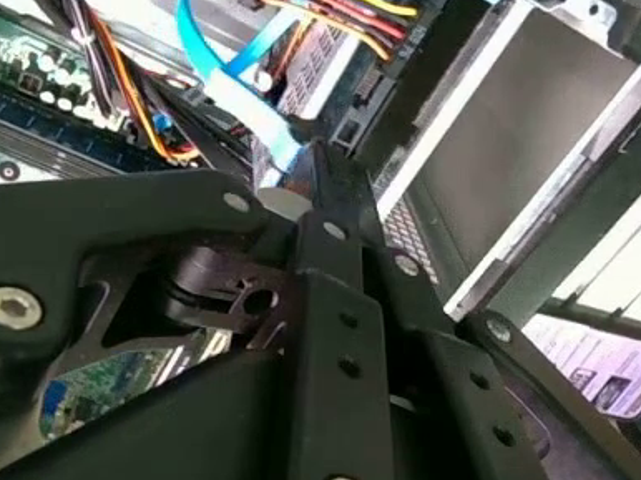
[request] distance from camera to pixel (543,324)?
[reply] around 18.2in
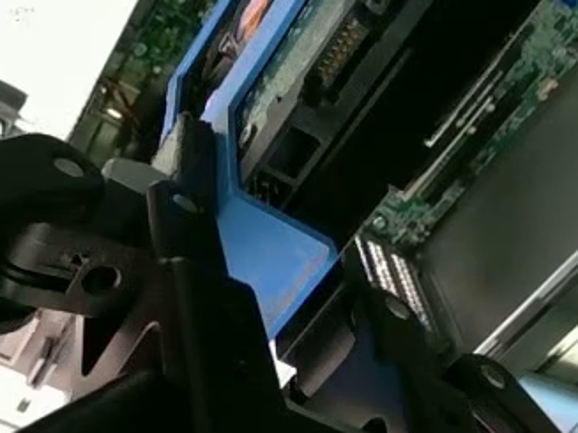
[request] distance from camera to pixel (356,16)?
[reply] around 5.0in
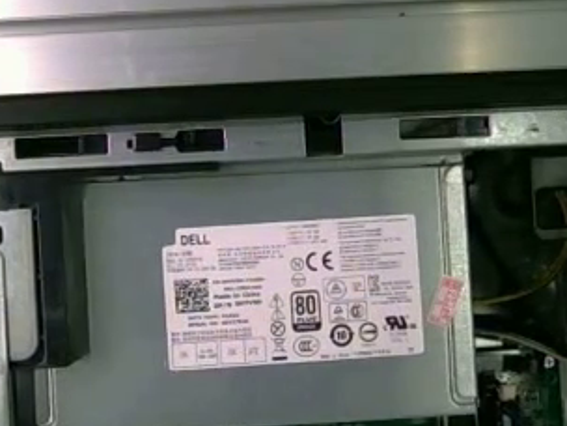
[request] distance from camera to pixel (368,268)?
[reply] around 8.9in
